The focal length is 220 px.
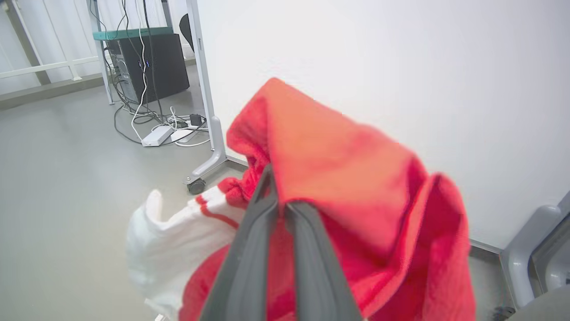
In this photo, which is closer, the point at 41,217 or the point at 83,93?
the point at 41,217

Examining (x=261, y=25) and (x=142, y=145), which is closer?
(x=261, y=25)

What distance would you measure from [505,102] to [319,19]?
41.8 centimetres

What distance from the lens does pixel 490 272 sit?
0.552 meters

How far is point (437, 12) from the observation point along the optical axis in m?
0.393

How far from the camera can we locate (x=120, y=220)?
2.385 ft

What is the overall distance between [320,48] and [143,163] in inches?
36.58

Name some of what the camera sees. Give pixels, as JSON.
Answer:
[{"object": "red garment", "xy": [347, 178]}]

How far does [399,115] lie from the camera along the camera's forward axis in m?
0.512

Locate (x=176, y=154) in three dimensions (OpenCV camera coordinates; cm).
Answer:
(-52.5, -2.2, 107.3)

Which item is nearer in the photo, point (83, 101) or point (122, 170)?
point (122, 170)

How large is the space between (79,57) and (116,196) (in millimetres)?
2137

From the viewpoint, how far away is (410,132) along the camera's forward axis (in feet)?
1.695

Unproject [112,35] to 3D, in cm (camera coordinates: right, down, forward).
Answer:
(-105.7, -76.8, 130.9)

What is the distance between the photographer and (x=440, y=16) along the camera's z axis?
0.394 meters

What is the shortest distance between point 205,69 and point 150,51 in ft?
3.740

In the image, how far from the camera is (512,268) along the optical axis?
0.495 metres

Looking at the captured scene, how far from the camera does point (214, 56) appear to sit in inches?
27.92
